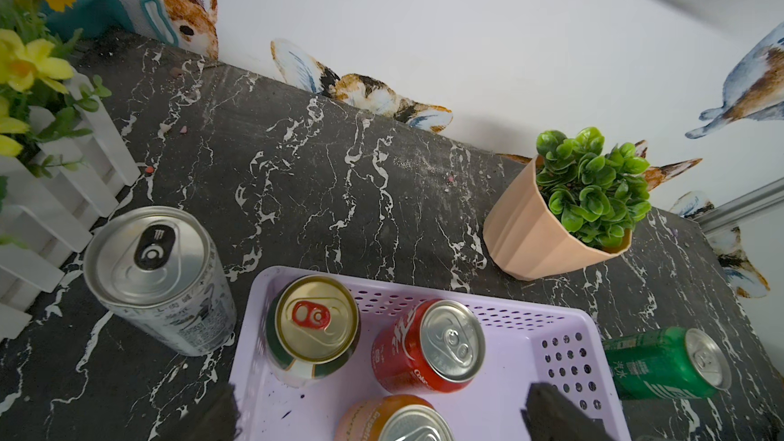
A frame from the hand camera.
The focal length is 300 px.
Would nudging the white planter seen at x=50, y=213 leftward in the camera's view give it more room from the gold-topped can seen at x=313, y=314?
yes
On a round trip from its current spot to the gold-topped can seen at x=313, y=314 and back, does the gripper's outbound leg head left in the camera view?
yes
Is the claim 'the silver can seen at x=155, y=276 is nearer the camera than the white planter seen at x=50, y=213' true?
yes
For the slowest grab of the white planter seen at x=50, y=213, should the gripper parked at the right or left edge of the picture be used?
right
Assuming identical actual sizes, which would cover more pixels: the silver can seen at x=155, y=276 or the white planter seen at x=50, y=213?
the silver can
